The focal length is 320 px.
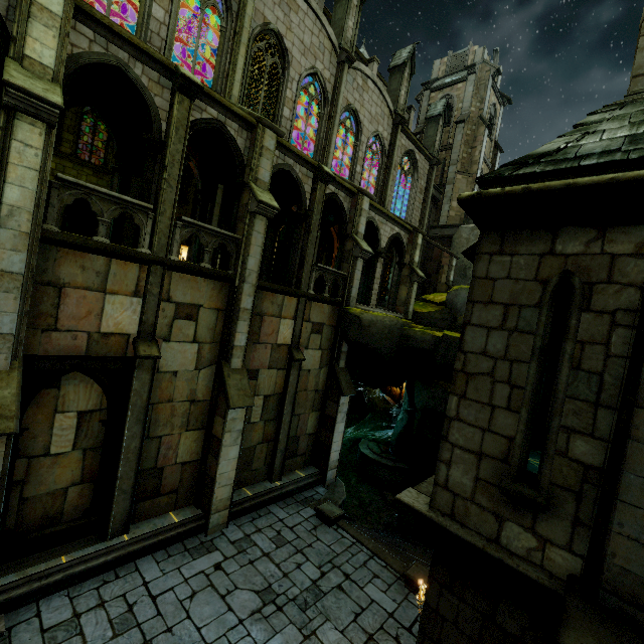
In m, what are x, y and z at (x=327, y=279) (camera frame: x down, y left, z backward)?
(-1.97, -0.25, -14.82)

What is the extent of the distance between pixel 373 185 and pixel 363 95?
5230 millimetres

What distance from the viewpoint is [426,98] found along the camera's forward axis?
31.0m

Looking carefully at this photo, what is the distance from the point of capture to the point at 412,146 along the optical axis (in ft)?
79.7

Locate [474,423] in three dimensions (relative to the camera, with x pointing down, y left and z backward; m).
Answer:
(1.29, -1.94, -4.10)

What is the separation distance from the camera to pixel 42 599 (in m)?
7.81

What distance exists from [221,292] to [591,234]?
389 inches

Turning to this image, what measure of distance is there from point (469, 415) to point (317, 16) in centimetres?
2056

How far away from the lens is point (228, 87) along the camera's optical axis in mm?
13133

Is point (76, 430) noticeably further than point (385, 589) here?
No

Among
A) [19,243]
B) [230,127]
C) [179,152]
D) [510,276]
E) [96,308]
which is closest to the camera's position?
[510,276]

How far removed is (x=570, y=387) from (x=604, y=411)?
1.12 ft

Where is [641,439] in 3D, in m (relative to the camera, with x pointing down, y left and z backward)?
(1.10, -3.01, -3.04)

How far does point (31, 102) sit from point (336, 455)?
15613mm

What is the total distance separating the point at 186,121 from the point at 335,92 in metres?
11.4

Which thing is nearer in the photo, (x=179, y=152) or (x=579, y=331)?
(x=579, y=331)

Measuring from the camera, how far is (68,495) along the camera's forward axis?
8625 millimetres

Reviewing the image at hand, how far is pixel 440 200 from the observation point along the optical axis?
2906cm

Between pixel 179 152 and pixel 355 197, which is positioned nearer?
pixel 179 152

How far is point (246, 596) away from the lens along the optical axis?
28.9 ft

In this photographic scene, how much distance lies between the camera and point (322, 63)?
16875 mm

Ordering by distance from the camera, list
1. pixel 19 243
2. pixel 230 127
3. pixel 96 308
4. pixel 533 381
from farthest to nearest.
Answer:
pixel 230 127, pixel 96 308, pixel 19 243, pixel 533 381

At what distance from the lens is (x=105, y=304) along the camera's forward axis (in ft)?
28.2
